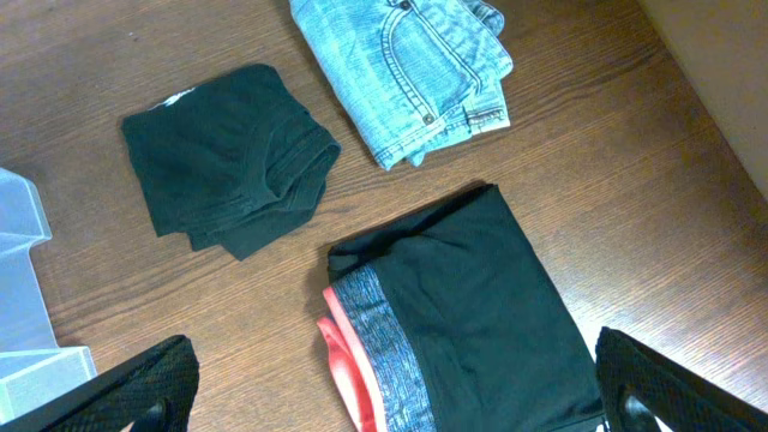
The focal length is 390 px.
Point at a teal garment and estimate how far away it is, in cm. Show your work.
Location: (233, 151)
Opposite edges: (148, 206), (318, 125)
Apparent size = sqrt((318 - 148)^2 + (206 - 125)^2) = 188 px
Real size ≈ 16.2 cm
Distance = focal length * real size / apparent size = 390 * 16.2 / 188 = 33.6 cm
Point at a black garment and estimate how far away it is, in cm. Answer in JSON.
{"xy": [471, 293], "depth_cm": 33.7}
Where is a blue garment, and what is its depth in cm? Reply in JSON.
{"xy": [414, 59], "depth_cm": 35.1}
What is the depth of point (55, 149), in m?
0.366
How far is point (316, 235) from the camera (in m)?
0.360
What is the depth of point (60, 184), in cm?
36.0
